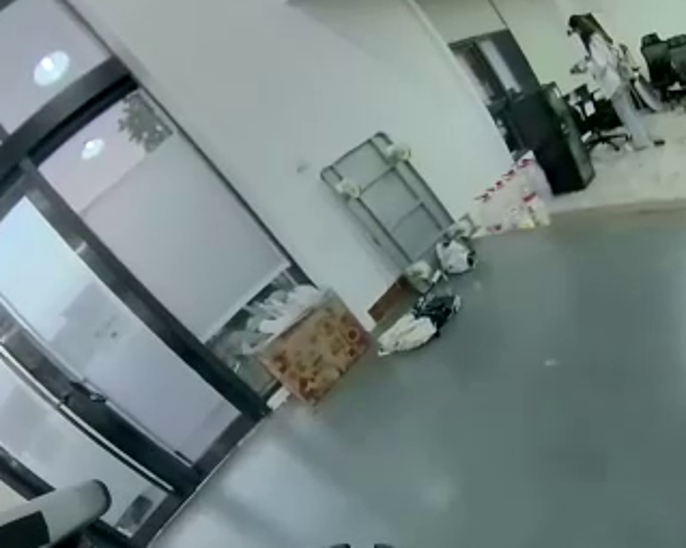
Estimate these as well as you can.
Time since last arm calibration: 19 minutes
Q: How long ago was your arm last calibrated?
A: My arm was last calibrated 19 minutes ago.
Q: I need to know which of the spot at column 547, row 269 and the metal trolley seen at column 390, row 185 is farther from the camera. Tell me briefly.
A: Looks like the metal trolley seen at column 390, row 185.
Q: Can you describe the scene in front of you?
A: I see a tilted view of an indoor space with a smooth floor and dark-framed glass doors on the left. A patterned box filled with pale plastic-looking material sits near the doors, and a wheeled metal frame leans on the wall. In the background, a person stands near some black office chairs.
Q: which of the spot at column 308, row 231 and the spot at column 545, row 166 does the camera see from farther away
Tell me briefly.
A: The spot at column 545, row 166 is more distant.
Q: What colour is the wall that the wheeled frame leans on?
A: White
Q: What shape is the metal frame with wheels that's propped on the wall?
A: Rectangular
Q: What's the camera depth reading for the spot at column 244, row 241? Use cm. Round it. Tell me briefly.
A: It's roughly 238 centimetres from the lens.
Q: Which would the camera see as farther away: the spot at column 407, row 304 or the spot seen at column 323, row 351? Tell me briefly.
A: The spot at column 407, row 304, I'd say.
